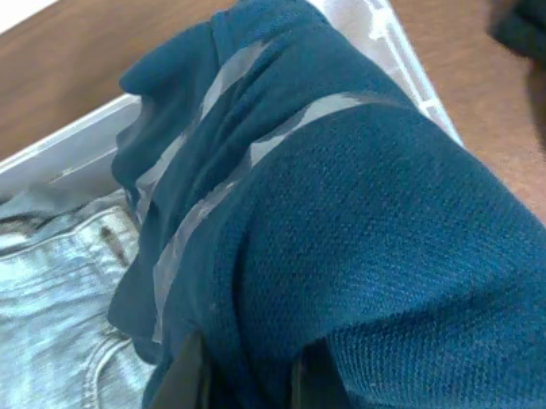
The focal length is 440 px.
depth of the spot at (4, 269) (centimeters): 30
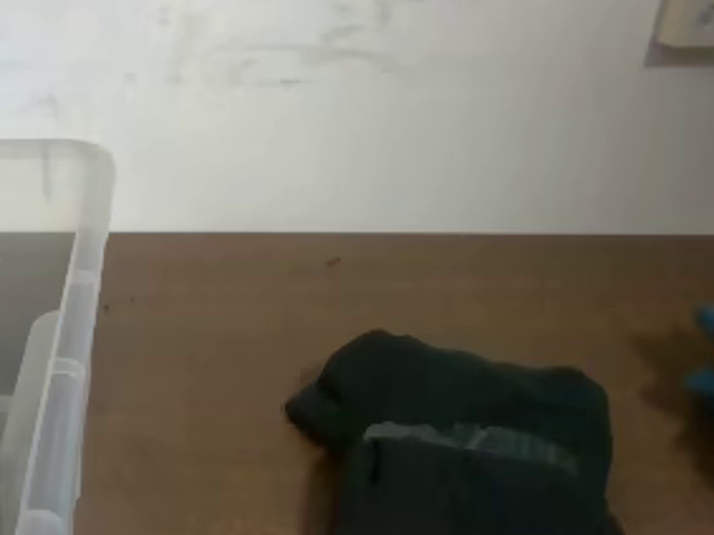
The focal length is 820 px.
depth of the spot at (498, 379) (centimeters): 41
